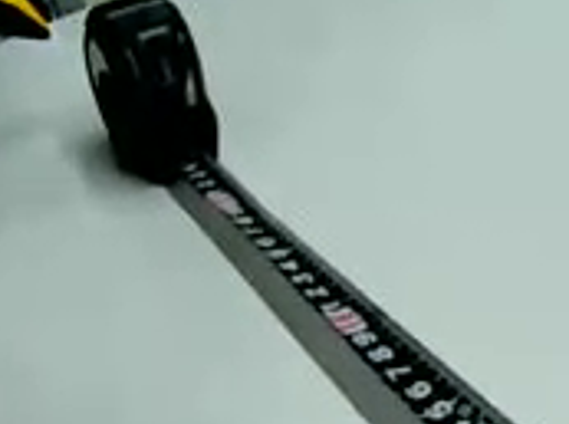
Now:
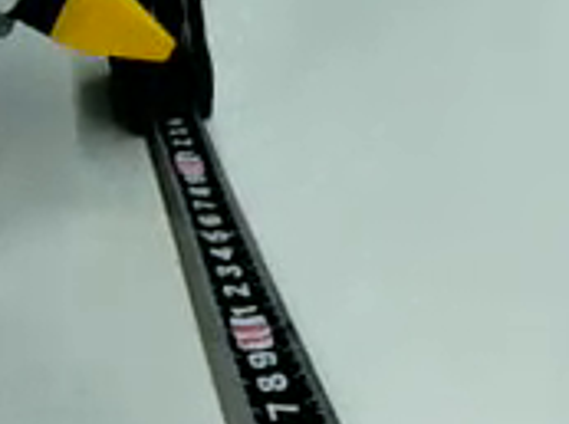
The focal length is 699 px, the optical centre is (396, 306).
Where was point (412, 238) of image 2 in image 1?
[439, 230]
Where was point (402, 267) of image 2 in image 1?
[441, 253]
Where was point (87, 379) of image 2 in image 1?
[203, 388]
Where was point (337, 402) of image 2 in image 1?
[439, 355]
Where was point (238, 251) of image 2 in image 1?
[302, 262]
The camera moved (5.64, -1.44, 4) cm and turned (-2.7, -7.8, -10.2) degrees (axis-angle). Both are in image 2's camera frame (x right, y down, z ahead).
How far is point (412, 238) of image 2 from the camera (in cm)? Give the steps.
Same point in image 1: (439, 230)
Lens distortion: small
With the camera's turn undone = (439, 230) rotated by (2.7, 7.8, 10.2) degrees = (552, 212)
Disparity in x = 552 − 412 = 140 px
Pixels from centre = 552 − 396 = 156 px
Depth = (focal length × move right − pixels from centre × move ahead) / disparity = (699 × 5.64 − 156 × 4) / 140 = (3942.36 − 624) / 140 = 3318.36 / 140 = 23.7 cm
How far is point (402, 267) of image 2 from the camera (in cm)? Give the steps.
Same point in image 1: (441, 253)
Lens distortion: small
With the camera's turn undone = (441, 253) rotated by (2.7, 7.8, 10.2) degrees = (550, 236)
Disparity in x = 550 − 402 = 148 px
Pixels from centre = 550 − 396 = 154 px
Depth = (focal length × move right − pixels from centre × move ahead) / disparity = (699 × 5.64 − 154 × 4) / 148 = (3942.36 − 616) / 148 = 3326.36 / 148 = 22.5 cm
